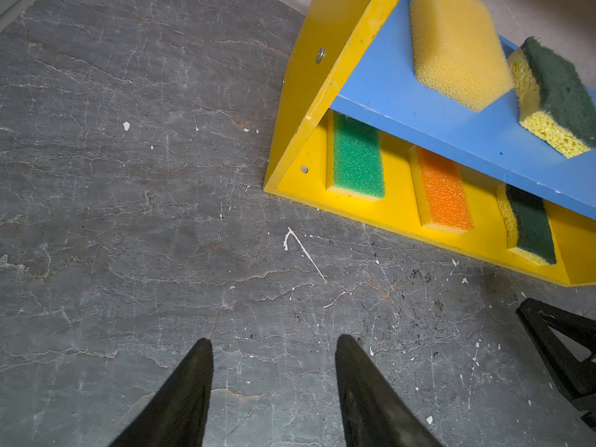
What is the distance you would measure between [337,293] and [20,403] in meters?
0.265

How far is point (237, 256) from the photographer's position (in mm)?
250

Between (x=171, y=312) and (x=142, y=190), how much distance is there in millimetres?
113

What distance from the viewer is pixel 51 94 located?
0.739 feet

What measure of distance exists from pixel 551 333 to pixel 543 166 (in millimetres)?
163

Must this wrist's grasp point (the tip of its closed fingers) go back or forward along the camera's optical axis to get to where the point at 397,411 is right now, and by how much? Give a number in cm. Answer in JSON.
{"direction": "back", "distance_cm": 3.1}

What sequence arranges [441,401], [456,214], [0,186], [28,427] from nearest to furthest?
1. [28,427]
2. [0,186]
3. [441,401]
4. [456,214]

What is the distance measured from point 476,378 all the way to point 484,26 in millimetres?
341

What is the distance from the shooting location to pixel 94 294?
0.194 meters

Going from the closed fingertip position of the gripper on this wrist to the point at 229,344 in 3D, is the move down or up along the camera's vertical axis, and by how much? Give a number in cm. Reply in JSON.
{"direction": "down", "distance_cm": 5.4}

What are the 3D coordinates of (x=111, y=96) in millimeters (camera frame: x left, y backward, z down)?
(203, -248, -129)

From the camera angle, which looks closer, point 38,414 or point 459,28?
point 38,414

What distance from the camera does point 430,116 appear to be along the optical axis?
19.6 cm

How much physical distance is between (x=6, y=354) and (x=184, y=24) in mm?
379

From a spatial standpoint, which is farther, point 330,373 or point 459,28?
point 330,373

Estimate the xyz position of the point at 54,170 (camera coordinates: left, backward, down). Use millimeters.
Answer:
(223, -208, -45)

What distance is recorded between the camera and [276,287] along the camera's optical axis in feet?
0.840

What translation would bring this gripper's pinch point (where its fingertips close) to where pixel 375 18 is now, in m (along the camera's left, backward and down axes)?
(-0.047, -0.027, -0.141)

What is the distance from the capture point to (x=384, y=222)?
32.5cm

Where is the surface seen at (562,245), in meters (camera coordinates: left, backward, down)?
(-0.425, -0.449, 0.032)

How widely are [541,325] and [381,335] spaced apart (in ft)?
0.532

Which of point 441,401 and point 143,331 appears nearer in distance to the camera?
point 143,331

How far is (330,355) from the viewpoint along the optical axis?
0.257 meters

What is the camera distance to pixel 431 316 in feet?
1.050

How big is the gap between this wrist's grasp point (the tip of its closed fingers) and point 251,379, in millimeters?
153

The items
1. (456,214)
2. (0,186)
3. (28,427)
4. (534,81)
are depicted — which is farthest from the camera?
(456,214)

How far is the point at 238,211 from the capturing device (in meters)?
0.265
